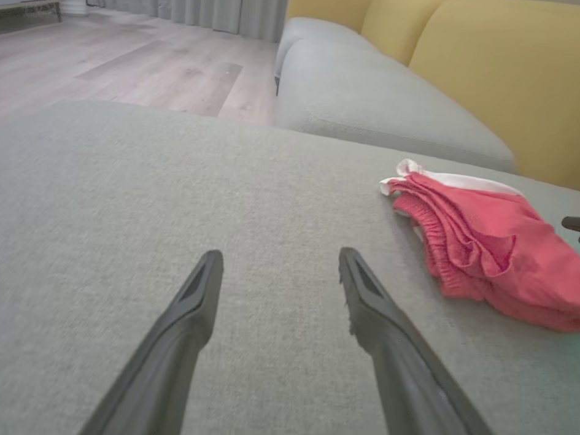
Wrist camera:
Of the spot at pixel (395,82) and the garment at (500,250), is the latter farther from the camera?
no

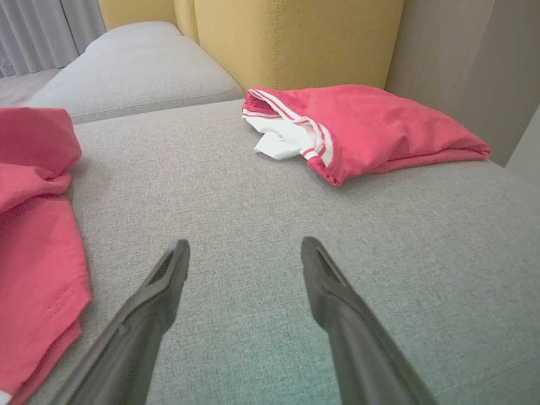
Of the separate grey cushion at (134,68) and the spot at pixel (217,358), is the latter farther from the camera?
no

